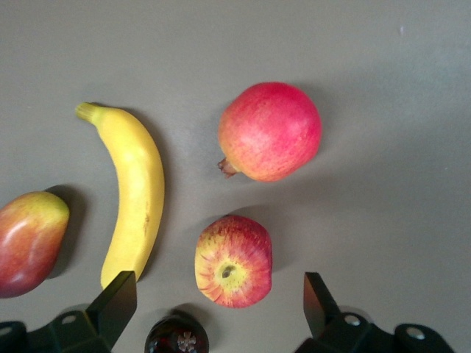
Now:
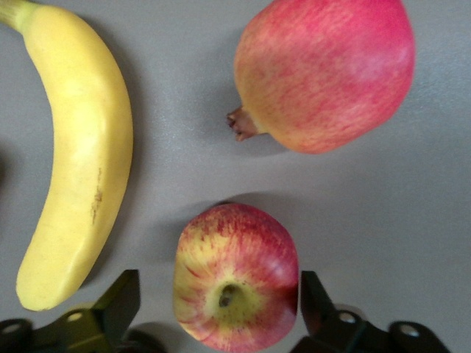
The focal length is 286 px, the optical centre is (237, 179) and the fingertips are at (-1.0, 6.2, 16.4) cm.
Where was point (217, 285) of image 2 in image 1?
[220, 264]
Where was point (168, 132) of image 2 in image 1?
[186, 173]
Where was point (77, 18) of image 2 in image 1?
[127, 114]
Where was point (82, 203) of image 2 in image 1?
[137, 223]
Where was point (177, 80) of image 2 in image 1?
[188, 140]
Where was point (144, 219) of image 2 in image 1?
[176, 230]
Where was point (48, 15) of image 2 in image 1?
[112, 116]
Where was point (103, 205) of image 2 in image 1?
[150, 224]
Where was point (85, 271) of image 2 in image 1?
[142, 266]
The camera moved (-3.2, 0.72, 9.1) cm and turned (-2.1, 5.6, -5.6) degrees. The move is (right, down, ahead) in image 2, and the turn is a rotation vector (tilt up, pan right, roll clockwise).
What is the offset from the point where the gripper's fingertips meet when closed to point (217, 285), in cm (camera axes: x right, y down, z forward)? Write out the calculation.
Match in image 1: (220, 264)
Lens distortion: small
With the camera's turn undone = (220, 264) rotated by (2.1, -5.6, 5.6) degrees = (184, 250)
Shift in y = 250 − 285 = -35 px
Pixels from centre = 250 − 179 = 71 px
Depth = (focal length × move down − pixels from centre × move ahead) / shift = (286 × 0.72 − 71 × 9.1) / (-35) = (205.92 − 646.1) / (-35) = -440.18 / (-35) = 12.6 cm
Right of the camera = (x − centre x) × depth / focal length = (217 − 237) × 12.6 / 286 = -0.9 cm
Down from the camera = (y − centre y) × depth / focal length = (285 − 179) × 12.6 / 286 = 4.7 cm
Offset = (right, down, depth) − fingertips = (-0.9, 4.7, 12.6) − (-1.0, 6.2, 16.4) = (0.1, -1.5, -3.8) cm
Between the fingers? no
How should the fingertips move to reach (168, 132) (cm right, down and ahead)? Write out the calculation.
Match in image 1: (186, 173)
Lens distortion: small
With the camera's turn undone = (186, 173) rotated by (2.1, -5.6, 5.6) degrees = (158, 156)
Shift in y = 156 − 132 = 24 px
Pixels from centre = 156 − 179 = -23 px
Depth = (focal length × move down − pixels from centre × move ahead) / shift = (286 × 0.72 − (-23) × 9.1) / 24 = (205.92 − (-209.3)) / 24 = 415.22 / 24 = 17.3 cm
Right of the camera = (x − centre x) × depth / focal length = (168 − 237) × 17.3 / 286 = -4.2 cm
Down from the camera = (y − centre y) × depth / focal length = (132 − 179) × 17.3 / 286 = -2.8 cm
Offset = (right, down, depth) − fingertips = (-4.2, -2.8, 17.3) − (-1.0, 6.2, 16.4) = (-3.2, -9.0, 0.9) cm
Between the fingers? no
